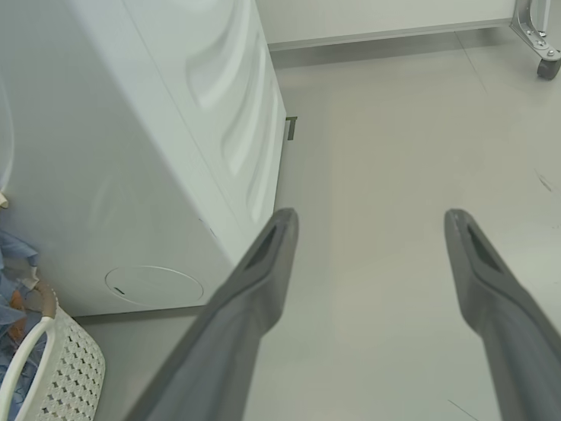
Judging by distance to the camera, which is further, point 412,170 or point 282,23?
point 282,23

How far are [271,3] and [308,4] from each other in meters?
0.087

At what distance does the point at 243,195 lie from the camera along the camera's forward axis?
505 millimetres

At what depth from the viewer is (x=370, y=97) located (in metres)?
0.869

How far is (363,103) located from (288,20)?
0.929 feet

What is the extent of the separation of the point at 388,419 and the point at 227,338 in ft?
1.330

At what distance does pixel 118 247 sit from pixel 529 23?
1027mm

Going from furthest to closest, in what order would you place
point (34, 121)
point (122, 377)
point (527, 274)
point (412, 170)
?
point (412, 170) → point (122, 377) → point (527, 274) → point (34, 121)

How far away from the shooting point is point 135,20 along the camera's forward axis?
0.998ft

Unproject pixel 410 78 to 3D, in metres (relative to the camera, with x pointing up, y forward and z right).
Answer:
(0.327, 0.890, 0.312)

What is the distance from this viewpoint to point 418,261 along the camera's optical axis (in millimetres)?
526

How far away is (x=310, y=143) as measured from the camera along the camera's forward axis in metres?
0.794

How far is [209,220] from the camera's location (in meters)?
0.398

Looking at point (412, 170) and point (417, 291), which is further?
point (412, 170)

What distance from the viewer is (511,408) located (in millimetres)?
59

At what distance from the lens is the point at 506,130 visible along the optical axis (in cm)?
68.1

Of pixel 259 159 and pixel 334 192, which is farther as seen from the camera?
pixel 334 192

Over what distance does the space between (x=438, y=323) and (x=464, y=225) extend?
1.342 ft

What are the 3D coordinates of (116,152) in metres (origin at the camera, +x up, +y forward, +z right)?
(0.046, 0.328, -0.130)

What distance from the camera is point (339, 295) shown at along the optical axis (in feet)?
1.713

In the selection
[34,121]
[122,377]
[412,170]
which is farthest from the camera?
[412,170]

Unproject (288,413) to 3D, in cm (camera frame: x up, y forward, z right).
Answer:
(-23.3, 43.3, 0.7)

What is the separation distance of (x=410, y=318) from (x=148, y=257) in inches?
12.72
